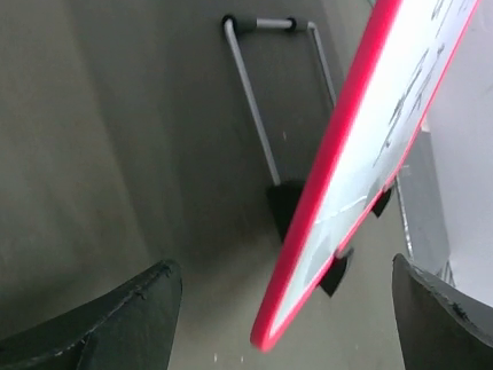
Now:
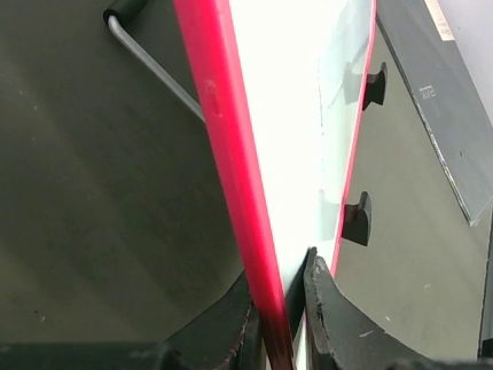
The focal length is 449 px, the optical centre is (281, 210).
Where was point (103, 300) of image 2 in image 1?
[205, 270]
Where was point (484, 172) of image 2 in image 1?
[432, 249]
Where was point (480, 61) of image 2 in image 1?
[445, 156]
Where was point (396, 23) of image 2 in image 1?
hidden
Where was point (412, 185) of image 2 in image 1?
[384, 244]
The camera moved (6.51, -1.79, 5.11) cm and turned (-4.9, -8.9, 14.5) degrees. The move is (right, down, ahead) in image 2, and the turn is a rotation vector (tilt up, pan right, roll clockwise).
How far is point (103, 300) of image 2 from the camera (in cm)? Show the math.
Same point in image 1: (205, 270)
Lens distortion: small
With the camera's turn undone = (205, 270) rotated by (4.9, 8.9, -14.5) degrees = (287, 239)
Shift in x = 287 - 103 = 184 px
Pixels from centre = 287 - 281 = 6 px
Depth = (focal length * move right - pixels from centre * move ahead) / shift = (449 * 6.51 - 6 * 5.11) / 184 = (2922.99 - 30.66) / 184 = 2892.33 / 184 = 15.7 cm
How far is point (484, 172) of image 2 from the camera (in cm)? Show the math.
Same point in image 1: (432, 249)
Lens distortion: small
With the camera's turn undone = (432, 249) rotated by (4.9, 8.9, -14.5) degrees = (514, 161)
Shift in x = 514 - 484 = 30 px
Pixels from centre = 514 - 281 = 233 px
Depth = (focal length * move right - pixels from centre * move ahead) / shift = (449 * 6.51 - 233 * 5.11) / 30 = (2922.99 - 1190.63) / 30 = 1732.36 / 30 = 57.7 cm
